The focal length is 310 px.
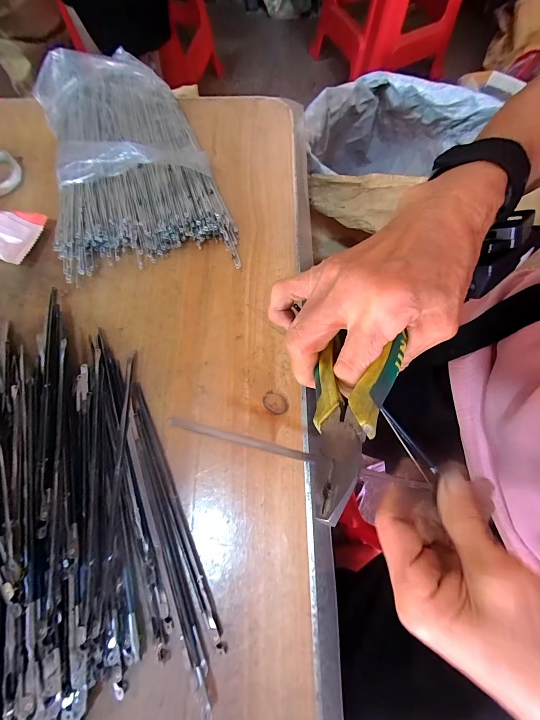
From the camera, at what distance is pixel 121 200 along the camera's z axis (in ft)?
0.90

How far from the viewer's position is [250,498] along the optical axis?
8.86 inches

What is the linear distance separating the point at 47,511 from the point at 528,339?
36.4 centimetres

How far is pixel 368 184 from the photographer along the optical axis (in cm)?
36.8

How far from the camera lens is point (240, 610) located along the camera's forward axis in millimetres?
206

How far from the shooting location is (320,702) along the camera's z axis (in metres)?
0.19

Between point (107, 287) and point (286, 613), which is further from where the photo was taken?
point (107, 287)

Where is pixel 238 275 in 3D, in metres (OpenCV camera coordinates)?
(-0.028, -0.077, 0.277)

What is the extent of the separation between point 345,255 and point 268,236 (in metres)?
0.12

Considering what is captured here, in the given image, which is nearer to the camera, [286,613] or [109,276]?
[286,613]

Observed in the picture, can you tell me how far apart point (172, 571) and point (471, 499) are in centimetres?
19.4

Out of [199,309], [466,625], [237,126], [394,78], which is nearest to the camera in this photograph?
[466,625]

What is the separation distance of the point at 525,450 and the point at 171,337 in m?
0.28

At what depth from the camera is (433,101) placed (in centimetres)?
48.0

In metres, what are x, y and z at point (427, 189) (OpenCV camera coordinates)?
(0.101, -0.110, 0.198)

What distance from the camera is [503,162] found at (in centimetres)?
18.7

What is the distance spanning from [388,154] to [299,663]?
0.78m

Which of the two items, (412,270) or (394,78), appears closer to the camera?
(412,270)

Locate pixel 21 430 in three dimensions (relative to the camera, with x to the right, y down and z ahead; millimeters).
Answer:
(-166, 47, 205)

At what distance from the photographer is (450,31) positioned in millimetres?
1183

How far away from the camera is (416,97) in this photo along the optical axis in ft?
1.61

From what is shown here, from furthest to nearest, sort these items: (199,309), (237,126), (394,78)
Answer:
1. (394,78)
2. (237,126)
3. (199,309)

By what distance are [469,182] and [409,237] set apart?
5.5cm
